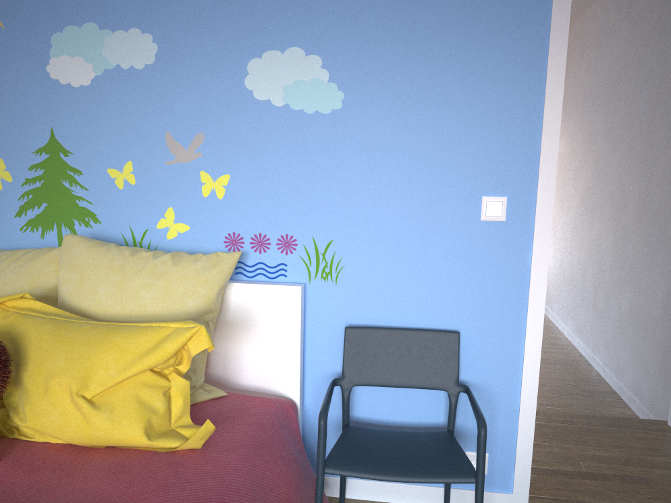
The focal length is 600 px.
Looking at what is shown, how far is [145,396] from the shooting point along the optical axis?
154cm

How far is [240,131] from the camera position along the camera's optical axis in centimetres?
210

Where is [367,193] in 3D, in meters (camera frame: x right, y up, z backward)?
(0.11, 0.20, -2.05)

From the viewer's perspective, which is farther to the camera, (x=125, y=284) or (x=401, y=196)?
(x=401, y=196)

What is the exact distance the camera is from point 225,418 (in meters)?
1.76

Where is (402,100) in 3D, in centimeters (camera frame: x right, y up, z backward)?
(22, 50, -200)

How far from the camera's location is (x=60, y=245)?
7.38 ft

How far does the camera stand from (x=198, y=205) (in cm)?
215

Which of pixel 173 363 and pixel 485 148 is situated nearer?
pixel 173 363

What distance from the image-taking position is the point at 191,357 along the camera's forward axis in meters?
1.59

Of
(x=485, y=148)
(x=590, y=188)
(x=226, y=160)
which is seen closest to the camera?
(x=485, y=148)

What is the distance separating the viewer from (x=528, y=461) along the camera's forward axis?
2062 millimetres

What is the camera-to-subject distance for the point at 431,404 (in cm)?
210

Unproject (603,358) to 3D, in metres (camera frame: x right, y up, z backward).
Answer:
(2.09, -0.83, -4.62)

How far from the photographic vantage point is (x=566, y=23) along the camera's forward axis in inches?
74.6

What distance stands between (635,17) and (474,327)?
350cm

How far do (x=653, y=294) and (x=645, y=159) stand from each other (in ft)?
3.07

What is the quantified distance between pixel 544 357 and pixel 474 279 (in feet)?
11.2

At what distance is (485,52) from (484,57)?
17 mm

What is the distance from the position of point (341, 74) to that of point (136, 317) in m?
1.03

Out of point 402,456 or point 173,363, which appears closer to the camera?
point 173,363

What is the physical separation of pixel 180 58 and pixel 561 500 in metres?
2.12

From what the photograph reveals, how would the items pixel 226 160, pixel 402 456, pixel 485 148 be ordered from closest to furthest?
pixel 402 456 < pixel 485 148 < pixel 226 160
